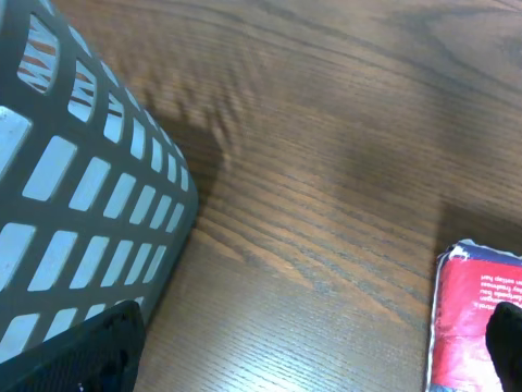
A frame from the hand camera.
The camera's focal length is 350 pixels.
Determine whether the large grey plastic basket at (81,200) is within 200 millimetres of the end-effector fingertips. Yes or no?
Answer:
yes
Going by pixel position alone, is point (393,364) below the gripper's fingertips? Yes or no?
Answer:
yes
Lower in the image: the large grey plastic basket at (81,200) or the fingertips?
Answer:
the fingertips
